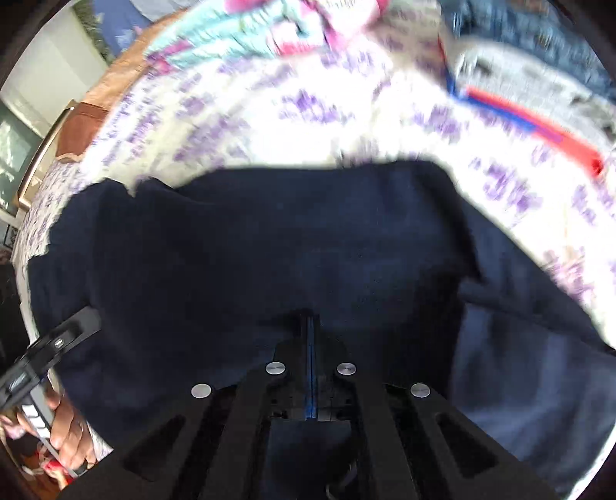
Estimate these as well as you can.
**How far is the surface at <271, 344> from where the picture was taken in centimetres? Just the number.**
11.8

**Can you tell me which is farther away, the surface at <389, 299> or the surface at <362, 154>?**
surface at <362, 154>

**In this photo, does the surface at <471, 244> lie less than 16cm from the point the shot was taken from? Return a boolean.**
true

